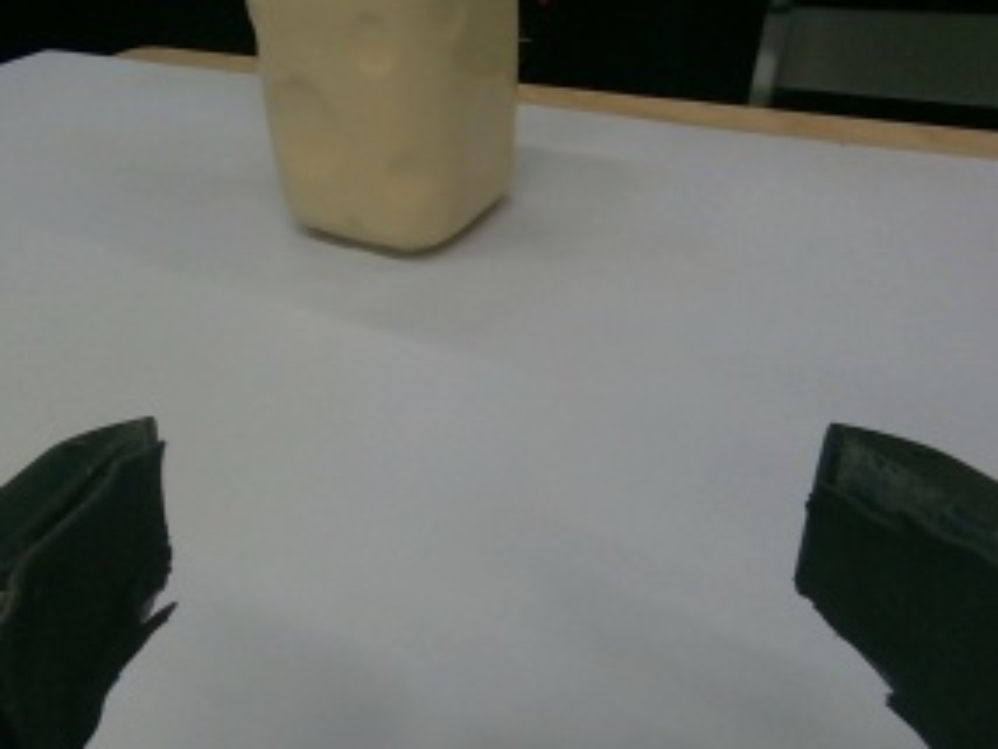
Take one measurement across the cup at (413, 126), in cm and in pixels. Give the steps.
Actual size ≈ 9.7 cm
Opposite edges: (271, 126), (513, 126)
Size in pixels = 513 - 271 = 242 px
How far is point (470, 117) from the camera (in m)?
0.283
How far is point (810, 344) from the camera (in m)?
0.245
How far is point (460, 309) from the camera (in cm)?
27.6
